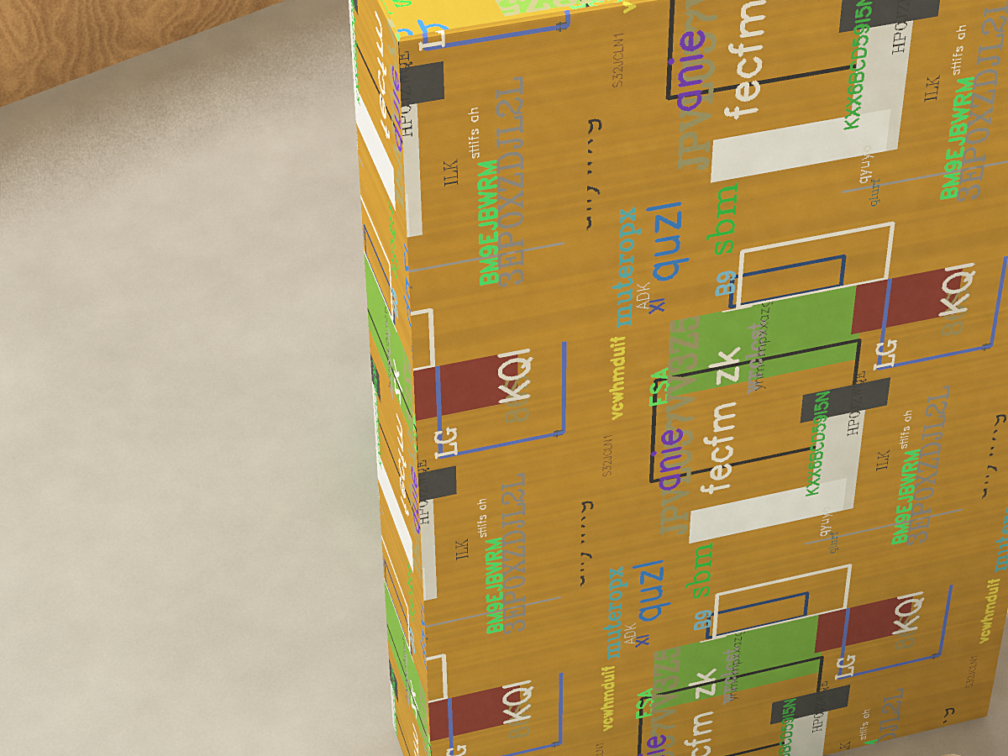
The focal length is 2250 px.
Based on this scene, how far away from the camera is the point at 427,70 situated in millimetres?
551

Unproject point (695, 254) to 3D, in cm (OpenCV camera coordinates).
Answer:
(5.2, -3.4, 61.3)

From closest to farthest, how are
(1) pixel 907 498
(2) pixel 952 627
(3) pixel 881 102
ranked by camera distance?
1. (3) pixel 881 102
2. (1) pixel 907 498
3. (2) pixel 952 627

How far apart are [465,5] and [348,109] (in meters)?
0.535

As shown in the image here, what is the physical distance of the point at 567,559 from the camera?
673 mm

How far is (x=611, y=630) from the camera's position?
0.698m

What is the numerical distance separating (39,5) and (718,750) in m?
0.530

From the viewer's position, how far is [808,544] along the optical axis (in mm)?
700

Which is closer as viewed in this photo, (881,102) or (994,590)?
(881,102)

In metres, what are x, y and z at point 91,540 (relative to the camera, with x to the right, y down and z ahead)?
(-0.157, 0.062, 0.856)

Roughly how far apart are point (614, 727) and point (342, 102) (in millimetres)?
452

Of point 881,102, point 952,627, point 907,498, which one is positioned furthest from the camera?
point 952,627

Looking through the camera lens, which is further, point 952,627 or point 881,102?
point 952,627

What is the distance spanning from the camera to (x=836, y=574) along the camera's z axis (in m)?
0.712

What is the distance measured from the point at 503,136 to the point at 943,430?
193 mm

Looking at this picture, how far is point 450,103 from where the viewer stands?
55.9 centimetres

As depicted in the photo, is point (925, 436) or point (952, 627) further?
point (952, 627)

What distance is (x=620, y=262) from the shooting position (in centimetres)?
60.7

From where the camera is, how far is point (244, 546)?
2.797 feet

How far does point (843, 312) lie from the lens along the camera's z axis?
25.28 inches

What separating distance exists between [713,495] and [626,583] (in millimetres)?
40

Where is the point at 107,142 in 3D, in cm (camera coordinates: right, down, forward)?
(-18.8, -11.2, 106.5)

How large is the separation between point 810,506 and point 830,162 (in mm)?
128
